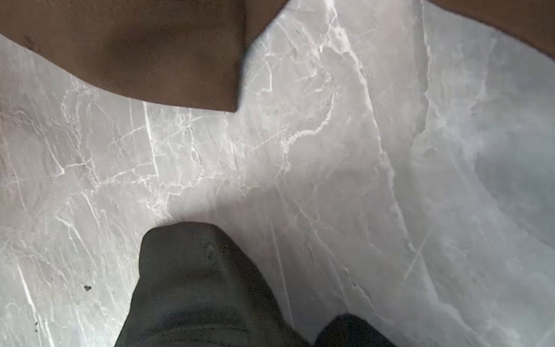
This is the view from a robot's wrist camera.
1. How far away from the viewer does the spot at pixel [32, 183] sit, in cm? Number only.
22.4
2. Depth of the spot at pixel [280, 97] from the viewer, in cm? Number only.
19.2
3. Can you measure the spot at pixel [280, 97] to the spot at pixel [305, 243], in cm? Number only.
8.2
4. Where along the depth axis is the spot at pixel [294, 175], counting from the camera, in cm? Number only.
18.3
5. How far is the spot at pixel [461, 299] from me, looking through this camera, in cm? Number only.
15.2
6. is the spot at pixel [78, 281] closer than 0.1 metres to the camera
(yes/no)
no
